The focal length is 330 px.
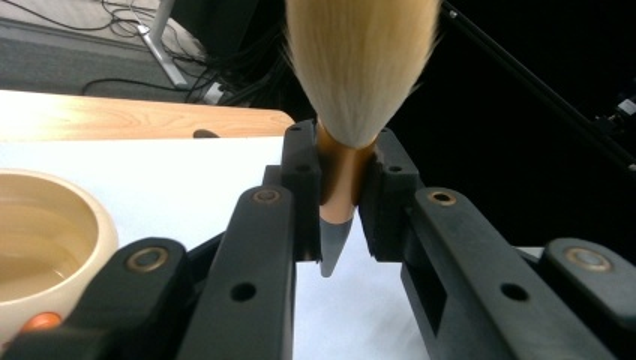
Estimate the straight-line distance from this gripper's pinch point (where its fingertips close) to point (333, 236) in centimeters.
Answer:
3.0

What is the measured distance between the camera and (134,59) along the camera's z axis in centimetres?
166.5

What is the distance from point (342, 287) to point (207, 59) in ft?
6.541

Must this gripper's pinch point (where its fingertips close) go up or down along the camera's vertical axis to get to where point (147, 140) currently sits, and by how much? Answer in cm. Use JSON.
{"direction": "up", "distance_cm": 4.6}

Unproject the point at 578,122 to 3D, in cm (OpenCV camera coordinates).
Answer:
(80.1, -17.9, 99.4)

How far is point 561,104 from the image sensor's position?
1007 millimetres

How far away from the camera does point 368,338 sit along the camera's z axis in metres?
0.391

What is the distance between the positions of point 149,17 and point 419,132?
5.969 feet

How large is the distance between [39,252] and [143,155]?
0.553 ft

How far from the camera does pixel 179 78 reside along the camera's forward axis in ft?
5.665

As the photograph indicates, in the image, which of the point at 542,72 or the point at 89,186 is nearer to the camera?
the point at 89,186

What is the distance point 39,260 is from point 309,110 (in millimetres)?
1466

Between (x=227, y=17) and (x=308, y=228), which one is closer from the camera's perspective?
(x=308, y=228)

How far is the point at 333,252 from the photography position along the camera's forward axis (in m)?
0.134

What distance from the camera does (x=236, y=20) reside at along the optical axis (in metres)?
1.810

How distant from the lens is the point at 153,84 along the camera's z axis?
1622 millimetres

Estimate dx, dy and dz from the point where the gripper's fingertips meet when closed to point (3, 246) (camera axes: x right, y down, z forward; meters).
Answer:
(-0.223, 0.051, 0.117)

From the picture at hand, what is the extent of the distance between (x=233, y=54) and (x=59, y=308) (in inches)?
75.73

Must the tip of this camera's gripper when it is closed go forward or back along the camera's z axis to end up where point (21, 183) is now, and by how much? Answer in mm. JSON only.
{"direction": "forward", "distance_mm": 84}

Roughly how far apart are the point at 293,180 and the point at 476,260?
4.7cm

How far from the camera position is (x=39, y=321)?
15.2cm

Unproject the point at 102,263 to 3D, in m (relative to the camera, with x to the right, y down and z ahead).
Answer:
(-0.123, 0.047, 0.185)

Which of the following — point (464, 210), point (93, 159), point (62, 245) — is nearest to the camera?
point (464, 210)

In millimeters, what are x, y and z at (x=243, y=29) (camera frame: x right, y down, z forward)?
(-413, -837, 1797)

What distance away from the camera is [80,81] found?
1343 mm

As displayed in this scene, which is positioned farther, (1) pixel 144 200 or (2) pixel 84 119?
(2) pixel 84 119

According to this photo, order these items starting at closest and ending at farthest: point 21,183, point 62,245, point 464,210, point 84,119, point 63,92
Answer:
point 464,210
point 21,183
point 62,245
point 84,119
point 63,92
